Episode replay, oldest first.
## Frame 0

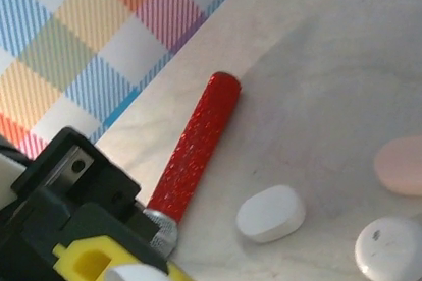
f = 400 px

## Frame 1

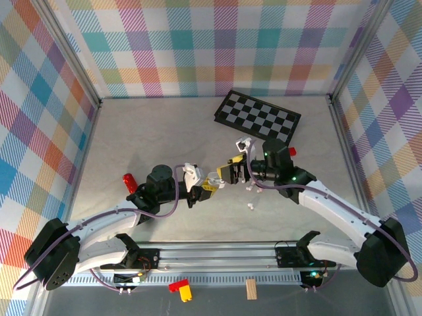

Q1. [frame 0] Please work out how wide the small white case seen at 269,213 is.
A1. 2.4 inches

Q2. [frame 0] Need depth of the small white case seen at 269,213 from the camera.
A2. 13.4 inches

